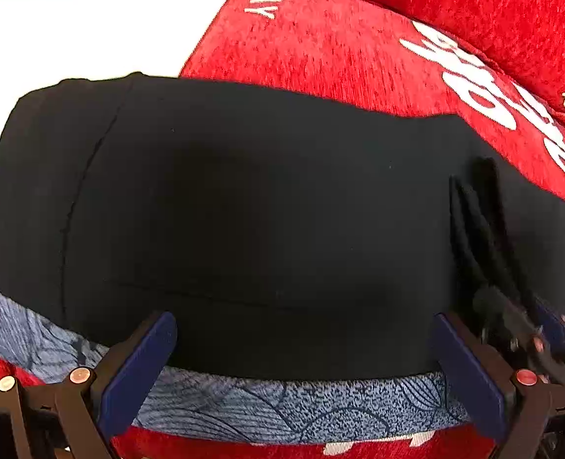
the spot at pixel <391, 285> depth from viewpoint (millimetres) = 140
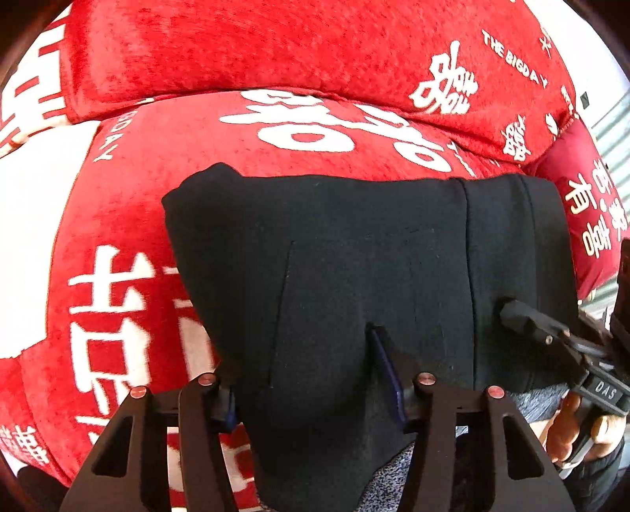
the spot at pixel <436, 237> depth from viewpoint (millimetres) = 121
